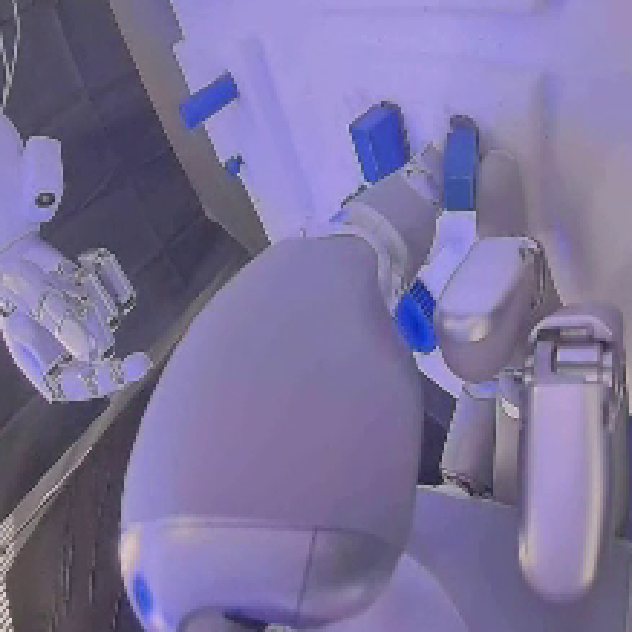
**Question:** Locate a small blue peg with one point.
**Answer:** (419, 318)

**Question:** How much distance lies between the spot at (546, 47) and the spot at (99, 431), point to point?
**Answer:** Approximately 1452 millimetres

